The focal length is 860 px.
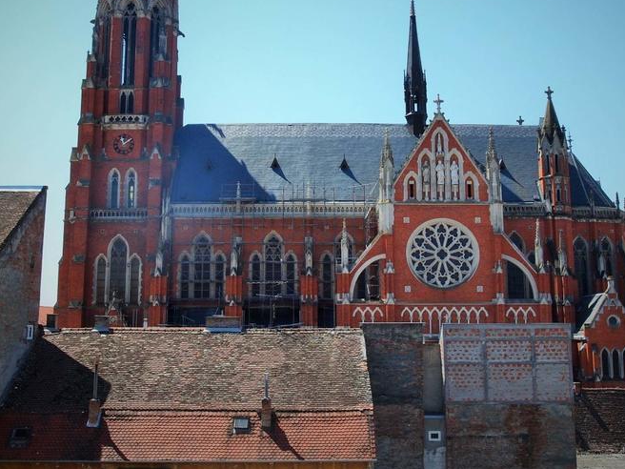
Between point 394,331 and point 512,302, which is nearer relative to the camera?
point 394,331

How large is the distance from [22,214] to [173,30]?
34.2 meters

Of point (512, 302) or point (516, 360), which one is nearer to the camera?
point (516, 360)

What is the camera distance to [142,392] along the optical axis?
27483mm

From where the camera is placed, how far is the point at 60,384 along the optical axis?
1113 inches

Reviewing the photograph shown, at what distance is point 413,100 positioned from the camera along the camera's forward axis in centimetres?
6602

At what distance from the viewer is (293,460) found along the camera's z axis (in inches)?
979

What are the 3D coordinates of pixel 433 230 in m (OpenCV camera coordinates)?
(7.26, -0.27, 51.53)

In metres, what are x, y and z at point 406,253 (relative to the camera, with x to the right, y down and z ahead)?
(5.54, 1.08, 50.96)

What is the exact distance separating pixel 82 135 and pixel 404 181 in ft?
72.4

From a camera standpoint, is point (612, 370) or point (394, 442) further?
point (612, 370)

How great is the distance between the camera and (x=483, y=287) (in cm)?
5086

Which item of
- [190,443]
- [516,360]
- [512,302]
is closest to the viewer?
[190,443]

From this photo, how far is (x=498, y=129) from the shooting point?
211ft

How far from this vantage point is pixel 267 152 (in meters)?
61.8

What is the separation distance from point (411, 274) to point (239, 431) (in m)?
26.4

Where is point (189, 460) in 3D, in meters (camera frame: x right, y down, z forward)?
(-3.49, 6.39, 24.86)

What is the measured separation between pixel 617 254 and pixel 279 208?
22.9 metres

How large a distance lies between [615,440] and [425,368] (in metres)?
16.1

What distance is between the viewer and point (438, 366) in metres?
31.4

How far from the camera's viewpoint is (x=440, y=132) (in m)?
52.0

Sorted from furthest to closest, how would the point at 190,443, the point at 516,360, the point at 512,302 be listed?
the point at 512,302, the point at 516,360, the point at 190,443

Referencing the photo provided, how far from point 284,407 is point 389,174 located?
27166mm
